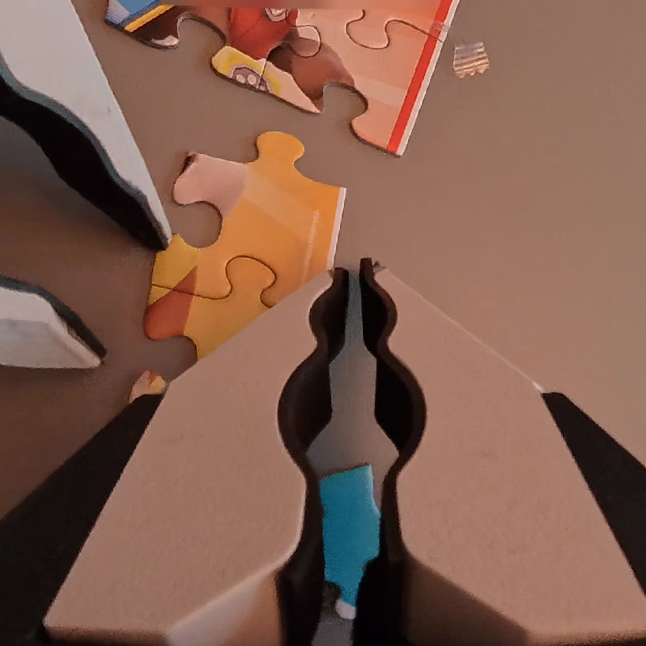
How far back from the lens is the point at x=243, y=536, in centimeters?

around 7.3cm

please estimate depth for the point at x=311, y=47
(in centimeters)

around 16.2cm

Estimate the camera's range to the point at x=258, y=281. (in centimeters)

around 15.3cm

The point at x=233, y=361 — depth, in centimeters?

around 10.2cm

